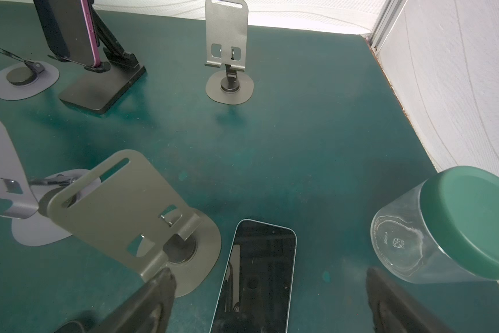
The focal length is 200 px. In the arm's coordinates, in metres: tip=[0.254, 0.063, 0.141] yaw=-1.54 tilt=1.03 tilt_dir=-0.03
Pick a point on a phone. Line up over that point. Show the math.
Phone: at (250, 316)
Where the gripper would land: (255, 288)
Gap right in the image ≈ -0.005 m
Gap up in the image ≈ -0.023 m
Image right, in the arm's axes = (cos(yaw), sin(yaw)) = (cos(-1.54), sin(-1.54)) = (0.031, -1.000)
Image up, in the arm's axes = (-sin(yaw), cos(yaw)) = (1.000, 0.031)
Move = gap right × image right + gap up × image up = -0.005 × (0.031, -1.000) + (-0.023) × (1.000, 0.031) = (-0.023, 0.004) m
Goal = tip + move = (0.254, 0.063) + (-0.023, 0.004) = (0.231, 0.067) m
Length of the move = √((-0.023)² + 0.004²) = 0.023 m
Lined up already (within 0.02 m)? 0.023 ≥ 0.02, so no
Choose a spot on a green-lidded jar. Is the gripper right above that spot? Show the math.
Green-lidded jar: at (458, 230)
Where the gripper would land: (255, 288)
Gap right in the image ≈ 0.142 m
Gap up in the image ≈ 0.031 m
Image right, in the arm's axes = (cos(yaw), sin(yaw)) = (cos(-1.54), sin(-1.54)) = (0.031, -1.000)
Image up, in the arm's axes = (-sin(yaw), cos(yaw)) = (1.000, 0.031)
Move = gap right × image right + gap up × image up = 0.142 × (0.031, -1.000) + 0.031 × (1.000, 0.031) = (0.035, -0.141) m
Goal = tip + move = (0.254, 0.063) + (0.035, -0.141) = (0.289, -0.078) m
Length of the move = √(0.035² + (-0.141)²) = 0.145 m
Lined up (within 0.02 m)? 0.145 ≥ 0.02, so no
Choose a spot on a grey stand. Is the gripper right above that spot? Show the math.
Grey stand: at (120, 215)
Where the gripper would land: (255, 288)
Gap right in the image ≈ -0.101 m
Gap up in the image ≈ 0.039 m
Image right, in the arm's axes = (cos(yaw), sin(yaw)) = (cos(-1.54), sin(-1.54)) = (0.031, -1.000)
Image up, in the arm's axes = (-sin(yaw), cos(yaw)) = (1.000, 0.031)
Move = gap right × image right + gap up × image up = -0.101 × (0.031, -1.000) + 0.039 × (1.000, 0.031) = (0.036, 0.102) m
Goal = tip + move = (0.254, 0.063) + (0.036, 0.102) = (0.290, 0.165) m
Length of the move = √(0.036² + 0.102²) = 0.108 m
Lined up (within 0.02 m)? 0.108 ≥ 0.02, so no
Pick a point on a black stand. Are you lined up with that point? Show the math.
Black stand: at (98, 89)
Where the gripper would land: (255, 288)
Gap right in the image ≈ -0.253 m
Gap up in the image ≈ 0.252 m
Image right, in the arm's axes = (cos(yaw), sin(yaw)) = (cos(-1.54), sin(-1.54)) = (0.031, -1.000)
Image up, in the arm's axes = (-sin(yaw), cos(yaw)) = (1.000, 0.031)
Move = gap right × image right + gap up × image up = -0.253 × (0.031, -1.000) + 0.252 × (1.000, 0.031) = (0.244, 0.261) m
Goal = tip + move = (0.254, 0.063) + (0.244, 0.261) = (0.498, 0.324) m
Length of the move = √(0.244² + 0.261²) = 0.357 m
Lined up (within 0.02 m)? 0.357 ≥ 0.02, so no
